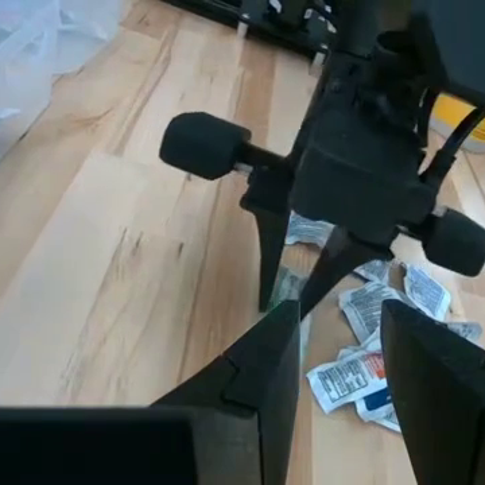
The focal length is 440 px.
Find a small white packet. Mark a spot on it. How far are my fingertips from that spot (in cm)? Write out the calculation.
Where the fingertips would meet: at (343, 322), depth ≈ 11.0 cm
Small white packet: at (346, 379), depth ≈ 26.4 cm
Ahead = object depth − fingertip depth = 26.4 − 11.0 = 15.4 cm
Right of the fingertips ≈ 1.6 cm
Down from the fingertips ≈ 6.1 cm
Total distance = √(ahead² + right² + down²) = √(15.4² + 1.6² + 6.1²) = 16.6 cm
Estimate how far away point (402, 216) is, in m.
0.19
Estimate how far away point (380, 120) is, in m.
0.20
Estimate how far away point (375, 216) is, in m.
0.19
